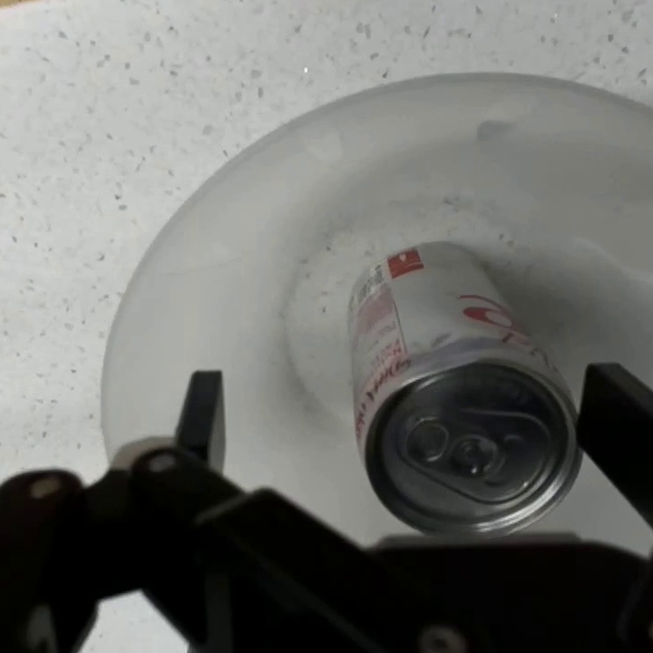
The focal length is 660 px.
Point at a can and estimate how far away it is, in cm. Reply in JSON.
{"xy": [466, 438], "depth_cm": 17.8}
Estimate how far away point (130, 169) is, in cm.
25.8
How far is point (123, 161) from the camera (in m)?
0.257
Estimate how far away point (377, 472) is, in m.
0.181
